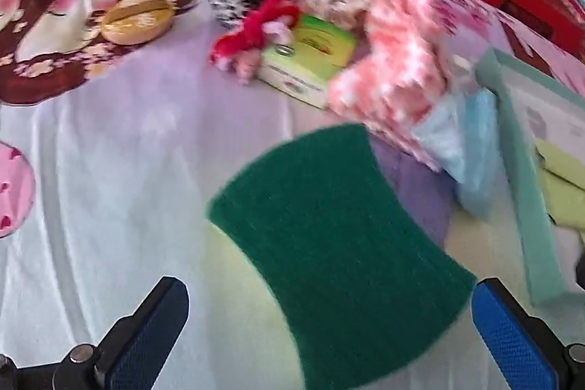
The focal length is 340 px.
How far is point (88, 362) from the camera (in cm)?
5.8
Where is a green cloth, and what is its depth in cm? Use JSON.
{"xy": [364, 292], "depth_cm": 11.4}
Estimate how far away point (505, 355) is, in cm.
8.0
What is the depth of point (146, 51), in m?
0.187
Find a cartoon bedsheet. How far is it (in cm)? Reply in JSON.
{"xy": [54, 163], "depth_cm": 13.6}
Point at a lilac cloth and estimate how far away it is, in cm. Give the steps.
Pixel: (424, 193)
Edge pixels: (377, 137), (450, 218)
Span in the image = sqrt((450 - 377)^2 + (218 - 137)^2) = 109 px
Real span: about 6.3 cm
Depth = focal length * real span / span in the image = 340 * 6.3 / 109 = 19.7 cm
